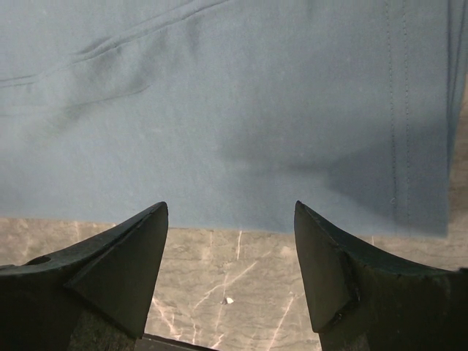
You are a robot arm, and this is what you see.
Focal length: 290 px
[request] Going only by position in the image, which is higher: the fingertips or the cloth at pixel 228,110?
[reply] the cloth at pixel 228,110
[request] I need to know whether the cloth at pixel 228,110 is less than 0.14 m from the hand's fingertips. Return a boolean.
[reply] true
